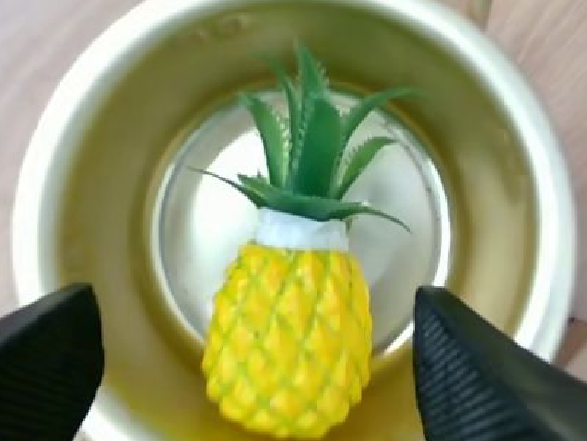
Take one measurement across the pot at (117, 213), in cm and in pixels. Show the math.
True size ≈ 16.2 cm
Edges: (17, 291), (556, 142)
Size in the image = √((556 - 17)² + (291 - 142)²) = 559 px
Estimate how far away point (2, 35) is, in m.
0.250
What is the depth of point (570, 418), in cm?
6.4
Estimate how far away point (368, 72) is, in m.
0.213
